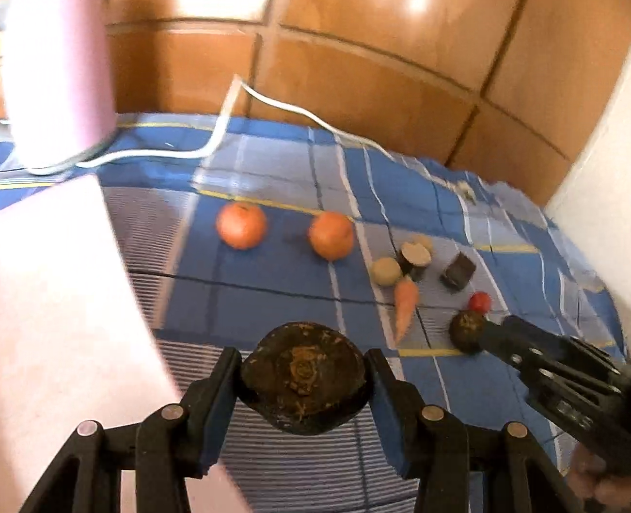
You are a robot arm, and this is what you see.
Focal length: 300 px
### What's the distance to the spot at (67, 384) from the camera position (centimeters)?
about 12.1 cm

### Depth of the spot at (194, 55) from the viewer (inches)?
about 13.8 in

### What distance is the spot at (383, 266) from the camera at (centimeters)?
about 25.5 cm

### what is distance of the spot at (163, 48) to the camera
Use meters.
about 0.330 m

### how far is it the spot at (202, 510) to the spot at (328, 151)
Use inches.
about 16.4 in

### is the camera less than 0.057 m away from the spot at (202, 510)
no

